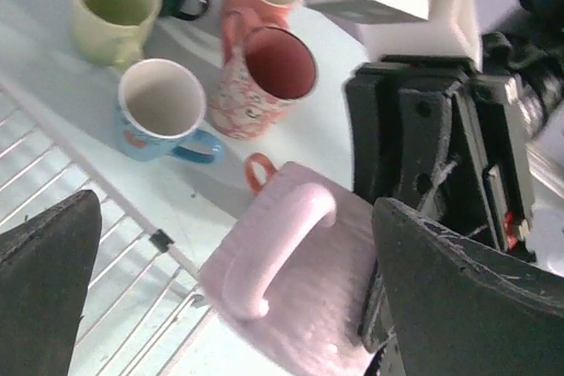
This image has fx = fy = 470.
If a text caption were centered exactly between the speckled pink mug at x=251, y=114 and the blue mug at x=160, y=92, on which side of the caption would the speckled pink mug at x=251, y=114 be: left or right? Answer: Right.
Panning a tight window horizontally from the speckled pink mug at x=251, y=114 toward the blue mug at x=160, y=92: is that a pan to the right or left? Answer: Left.
